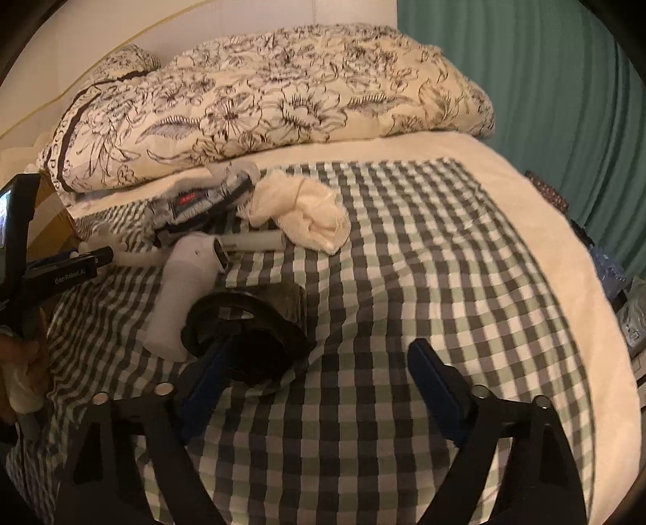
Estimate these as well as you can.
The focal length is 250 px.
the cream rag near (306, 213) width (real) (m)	0.05
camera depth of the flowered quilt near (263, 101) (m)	0.32
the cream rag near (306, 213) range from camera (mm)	186
